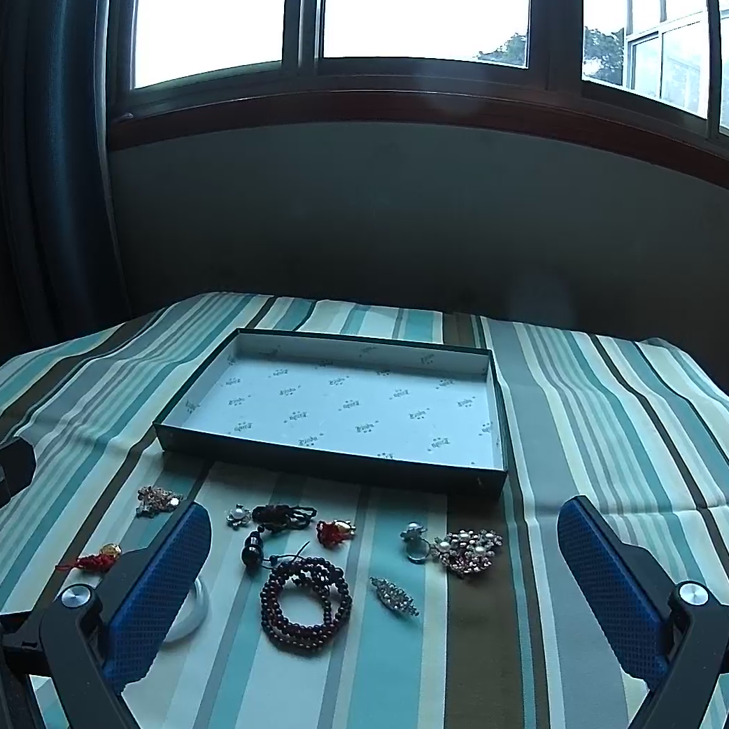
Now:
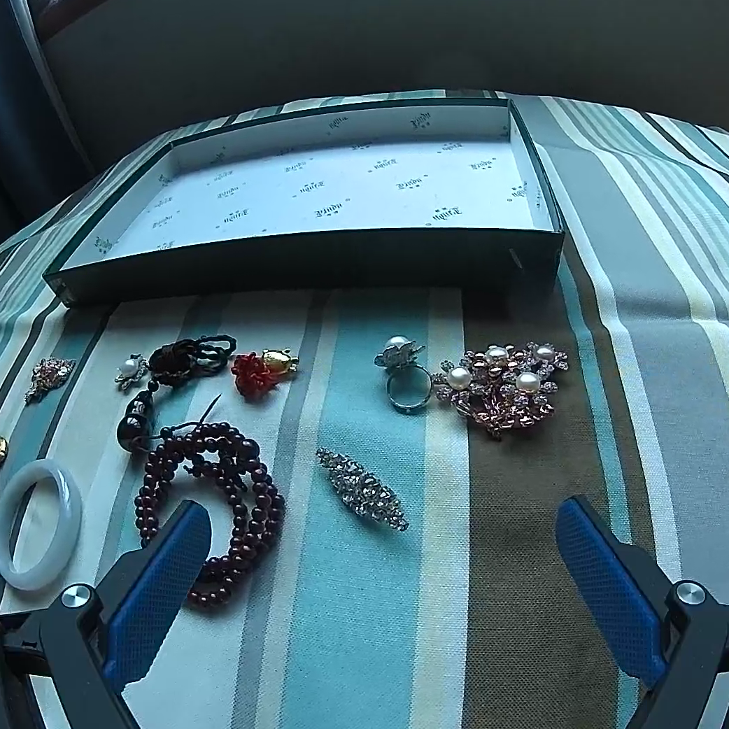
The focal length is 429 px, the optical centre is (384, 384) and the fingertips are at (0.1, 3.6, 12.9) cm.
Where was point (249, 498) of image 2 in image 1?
[335, 598]
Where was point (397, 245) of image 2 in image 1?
[415, 471]
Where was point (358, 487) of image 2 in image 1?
[393, 595]
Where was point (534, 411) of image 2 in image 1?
[481, 565]
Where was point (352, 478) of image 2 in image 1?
[390, 591]
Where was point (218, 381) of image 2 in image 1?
[304, 533]
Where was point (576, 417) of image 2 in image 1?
[503, 569]
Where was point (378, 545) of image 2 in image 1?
[401, 624]
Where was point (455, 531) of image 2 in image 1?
[439, 619]
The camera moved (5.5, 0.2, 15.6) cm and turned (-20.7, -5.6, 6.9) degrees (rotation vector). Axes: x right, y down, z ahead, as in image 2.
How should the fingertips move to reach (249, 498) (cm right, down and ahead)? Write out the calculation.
Match in image 1: (335, 598)
Lens distortion: noticeable, but triangulation still works here
Without the rotation = (335, 598) rotated by (20.7, 5.6, -6.9) degrees = (395, 429)
Parallax in x = 395 - 249 = 146 px
Pixels from centre = 395 - 384 = 11 px
Depth = (focal length * move right - pixels from centre * move ahead) / parallax = (429 * 5.5 - 11 * 15.6) / 146 = (2359.5 - 171.6) / 146 = 2187.9 / 146 = 15.0 cm
Right of the camera ≈ -5.0 cm
Down from the camera ≈ 4.2 cm
Offset = (right, down, depth) - fingertips = (-5.0, 4.2, 15.0) - (0.1, 3.6, 12.9) = (-5.1, 0.6, 2.1) cm
Between the fingers? no
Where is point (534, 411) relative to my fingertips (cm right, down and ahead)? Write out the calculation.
Match in image 1: (481, 565)
Lens distortion: too large to triangulate
Estimated depth ≈ 15.1 cm
Right of the camera ≈ 5.5 cm
Down from the camera ≈ 1.0 cm
Offset = (right, down, depth) - fingertips = (5.5, 1.0, 15.1) - (0.1, 3.6, 12.9) = (5.4, -2.6, 2.2) cm
Between the fingers? no
